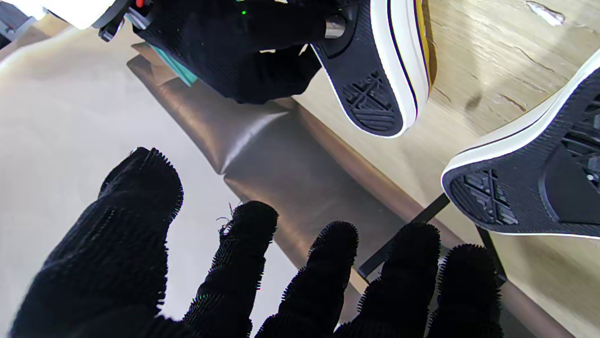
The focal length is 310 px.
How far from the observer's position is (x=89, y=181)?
2.099 ft

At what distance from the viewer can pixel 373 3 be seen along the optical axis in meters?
0.19

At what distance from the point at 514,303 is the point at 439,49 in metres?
0.38

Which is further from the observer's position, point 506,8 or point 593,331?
point 593,331

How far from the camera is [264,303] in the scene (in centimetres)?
52.5

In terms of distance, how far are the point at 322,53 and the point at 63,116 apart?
743 mm

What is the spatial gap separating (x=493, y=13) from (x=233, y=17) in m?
0.15

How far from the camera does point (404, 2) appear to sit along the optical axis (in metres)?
0.20

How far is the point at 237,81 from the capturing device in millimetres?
224

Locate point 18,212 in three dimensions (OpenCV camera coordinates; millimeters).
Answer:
(-624, 97, 626)

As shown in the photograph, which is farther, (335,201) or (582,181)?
(335,201)

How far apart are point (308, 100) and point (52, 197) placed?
0.59 m

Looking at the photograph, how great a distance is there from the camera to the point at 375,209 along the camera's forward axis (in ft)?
1.78

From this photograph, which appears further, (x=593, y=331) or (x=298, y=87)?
(x=593, y=331)

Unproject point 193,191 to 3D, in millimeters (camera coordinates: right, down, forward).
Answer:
(-217, 47, 617)

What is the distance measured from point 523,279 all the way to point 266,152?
16.94 inches

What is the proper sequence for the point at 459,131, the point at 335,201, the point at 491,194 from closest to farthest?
the point at 491,194 → the point at 459,131 → the point at 335,201

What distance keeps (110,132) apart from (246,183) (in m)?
0.35

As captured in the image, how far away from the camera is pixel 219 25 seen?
7.40 inches

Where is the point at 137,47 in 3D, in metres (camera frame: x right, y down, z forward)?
(-0.402, -0.301, 0.740)

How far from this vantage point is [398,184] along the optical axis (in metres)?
0.53

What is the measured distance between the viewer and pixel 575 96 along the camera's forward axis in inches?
5.24

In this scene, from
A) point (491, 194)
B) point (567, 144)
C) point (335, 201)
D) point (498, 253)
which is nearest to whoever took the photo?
point (567, 144)
